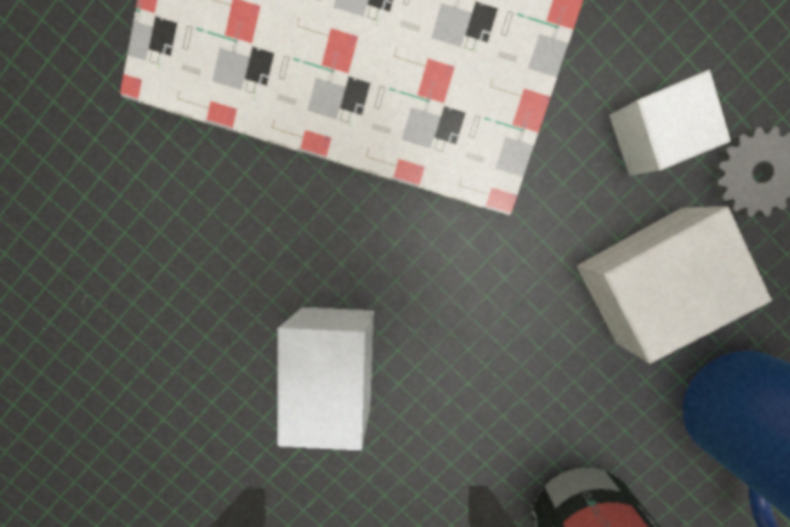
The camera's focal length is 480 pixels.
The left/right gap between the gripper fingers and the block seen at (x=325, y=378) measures 25 millimetres to the left.
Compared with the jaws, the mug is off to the right.
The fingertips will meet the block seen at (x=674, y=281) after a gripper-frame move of 151 millimetres to the right, 61 millimetres up and 97 millimetres forward.
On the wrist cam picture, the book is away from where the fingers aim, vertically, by 178 millimetres up.
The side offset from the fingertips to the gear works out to 220 millimetres to the right.
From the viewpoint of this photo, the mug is 220 millimetres away.
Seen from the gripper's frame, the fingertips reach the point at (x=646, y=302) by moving 138 millimetres to the right, 50 millimetres up and 99 millimetres forward.
